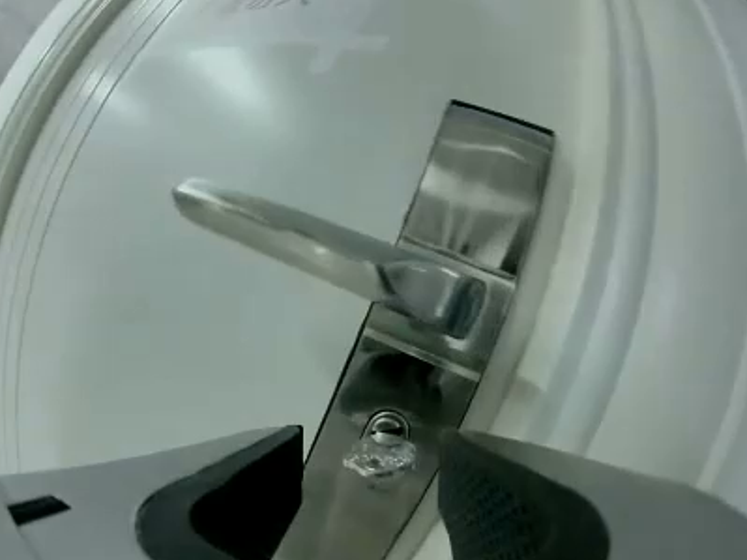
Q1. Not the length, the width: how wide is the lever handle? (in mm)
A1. A grasp on the lever handle requires a jaw opening of about 20 millimeters.

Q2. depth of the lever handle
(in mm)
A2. Along the camera's viewing axis, the lever handle is 90 millimeters out.

